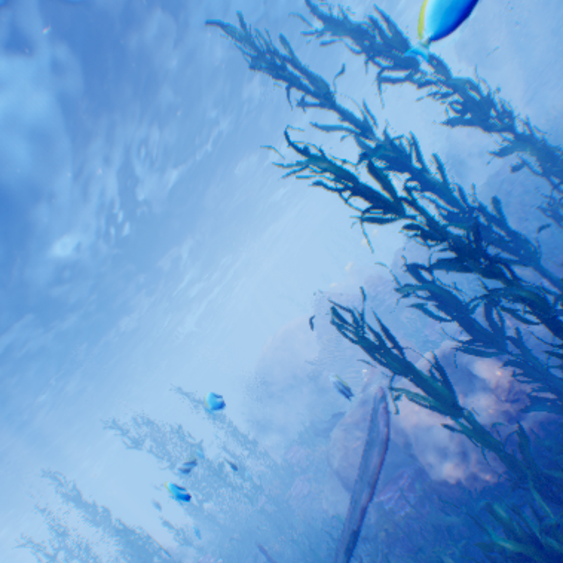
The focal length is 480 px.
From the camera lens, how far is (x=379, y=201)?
546cm

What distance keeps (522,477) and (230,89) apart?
61.2 feet

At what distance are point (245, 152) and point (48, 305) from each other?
13.8 meters

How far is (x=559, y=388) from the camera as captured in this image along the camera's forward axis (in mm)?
6858

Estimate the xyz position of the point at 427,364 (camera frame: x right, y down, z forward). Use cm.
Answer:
(310, 185, 1023)

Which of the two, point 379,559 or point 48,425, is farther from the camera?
point 48,425

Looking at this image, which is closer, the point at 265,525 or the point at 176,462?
the point at 176,462

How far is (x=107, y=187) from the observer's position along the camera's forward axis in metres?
17.1

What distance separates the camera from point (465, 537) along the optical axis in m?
7.21

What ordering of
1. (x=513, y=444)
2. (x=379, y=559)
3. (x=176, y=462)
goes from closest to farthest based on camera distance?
(x=513, y=444) < (x=176, y=462) < (x=379, y=559)

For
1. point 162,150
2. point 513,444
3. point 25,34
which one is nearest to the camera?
point 513,444

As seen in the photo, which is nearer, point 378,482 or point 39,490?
point 378,482

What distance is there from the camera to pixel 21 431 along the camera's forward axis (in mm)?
25039

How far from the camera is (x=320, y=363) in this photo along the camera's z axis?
2304cm

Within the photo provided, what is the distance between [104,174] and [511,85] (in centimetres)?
2360

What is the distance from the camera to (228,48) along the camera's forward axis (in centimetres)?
1835

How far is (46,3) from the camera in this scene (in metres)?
10.5

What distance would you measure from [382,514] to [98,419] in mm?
35265

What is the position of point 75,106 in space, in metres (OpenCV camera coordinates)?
(-5.52, -4.53, 13.13)

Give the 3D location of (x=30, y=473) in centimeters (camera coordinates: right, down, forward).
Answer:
(-1830, 1397, 3198)

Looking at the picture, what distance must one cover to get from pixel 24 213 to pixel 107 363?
18856 mm

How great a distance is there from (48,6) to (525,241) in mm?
10440

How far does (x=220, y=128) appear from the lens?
22.3 m
